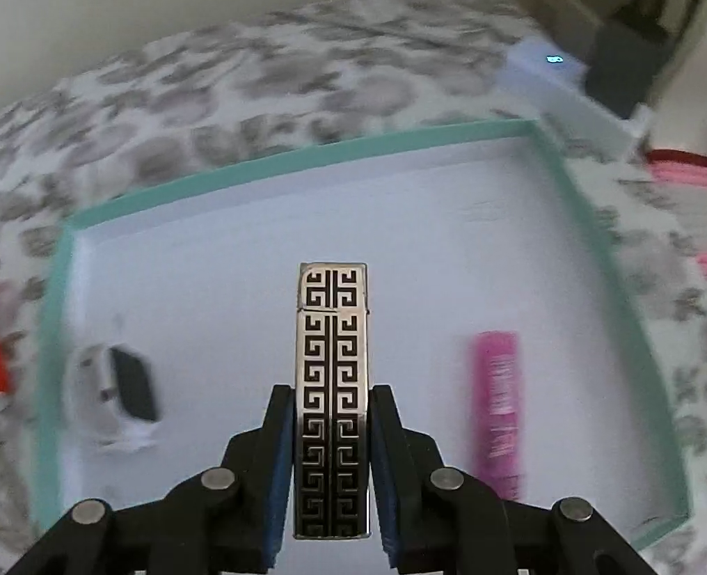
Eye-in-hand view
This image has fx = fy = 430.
Which is more close to camera, the watch at (115,388) or the spot at pixel (66,233)? Answer: The watch at (115,388).
Which is more close to camera, the patterned lighter at (330,392) or the spot at pixel (580,342)? Answer: The patterned lighter at (330,392).
Which is more close to camera, the tray at (589,214) or the spot at pixel (53,163)? Answer: The tray at (589,214).
